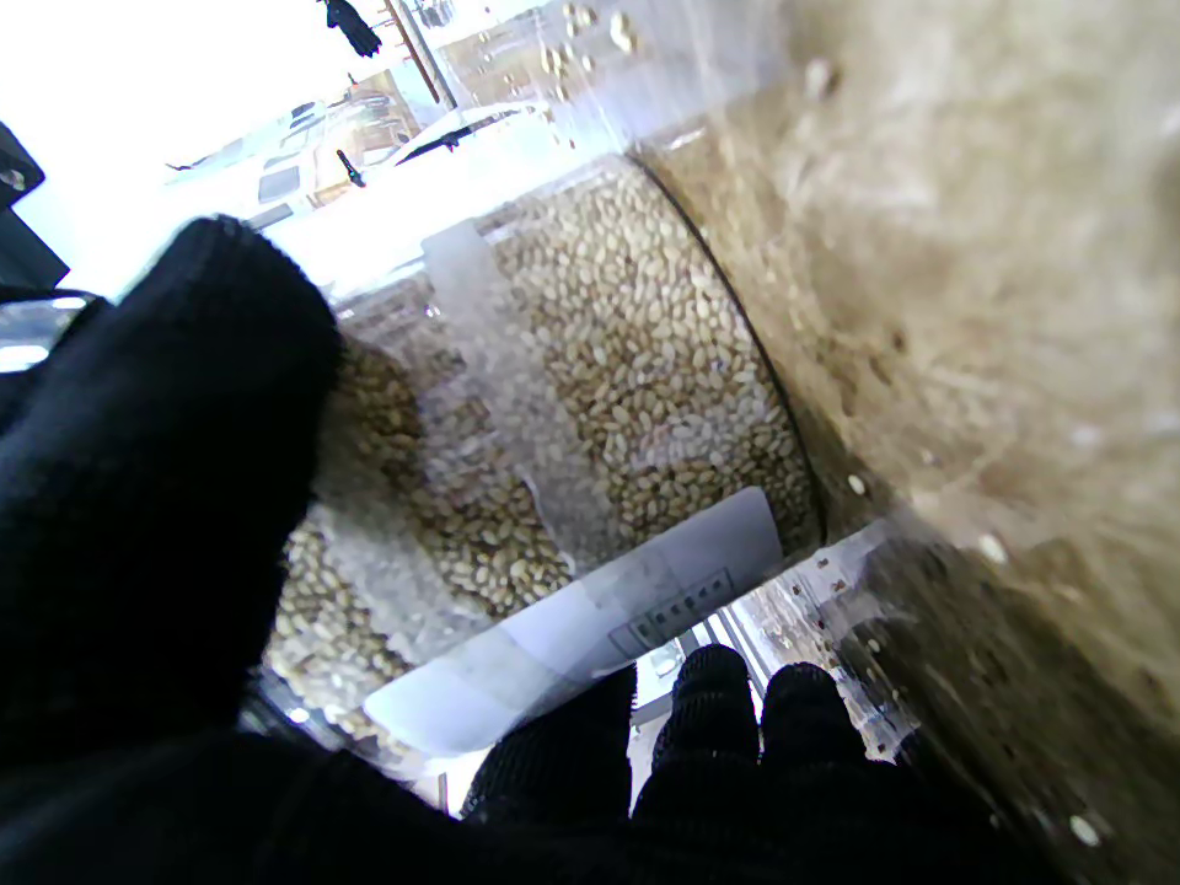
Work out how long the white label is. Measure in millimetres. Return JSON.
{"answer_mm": 58}
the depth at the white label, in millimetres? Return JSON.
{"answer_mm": 90}
